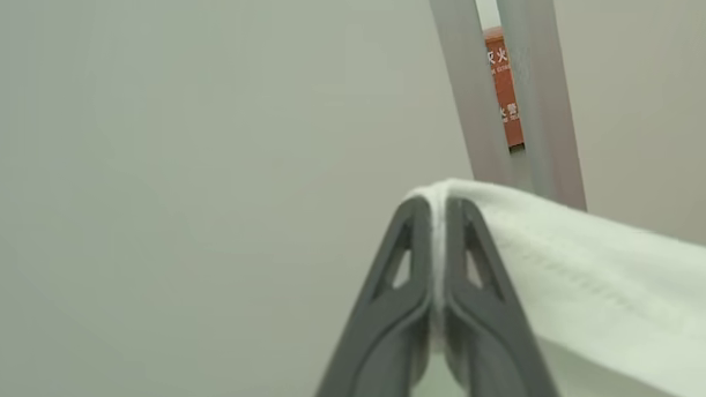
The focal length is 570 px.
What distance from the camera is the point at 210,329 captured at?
0.45 metres

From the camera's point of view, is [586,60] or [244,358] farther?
[244,358]

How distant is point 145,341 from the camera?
446 millimetres

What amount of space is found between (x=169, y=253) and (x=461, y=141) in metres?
0.23

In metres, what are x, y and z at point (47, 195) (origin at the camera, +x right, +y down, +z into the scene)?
(-0.210, -0.002, 0.412)

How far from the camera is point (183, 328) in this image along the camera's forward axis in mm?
445

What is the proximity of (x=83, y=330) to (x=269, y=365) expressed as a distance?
0.457 feet

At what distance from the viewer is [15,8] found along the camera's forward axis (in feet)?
1.23

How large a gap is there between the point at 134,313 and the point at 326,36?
0.25 meters

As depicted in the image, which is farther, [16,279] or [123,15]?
[16,279]

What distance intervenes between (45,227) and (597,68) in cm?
40.9

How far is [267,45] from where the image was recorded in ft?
1.26

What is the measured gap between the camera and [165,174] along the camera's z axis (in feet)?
1.34

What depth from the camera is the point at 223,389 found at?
1.515 feet

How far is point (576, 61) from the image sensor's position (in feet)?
1.27

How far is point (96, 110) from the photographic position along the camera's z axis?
1.297 ft

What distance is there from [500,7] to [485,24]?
0.62 inches

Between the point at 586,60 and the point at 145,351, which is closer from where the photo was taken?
the point at 586,60

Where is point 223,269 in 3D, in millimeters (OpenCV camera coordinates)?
(-95, 52, 431)

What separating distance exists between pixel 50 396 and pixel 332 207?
265 millimetres

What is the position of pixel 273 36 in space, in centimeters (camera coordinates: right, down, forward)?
(-5.3, -10.9, 38.3)
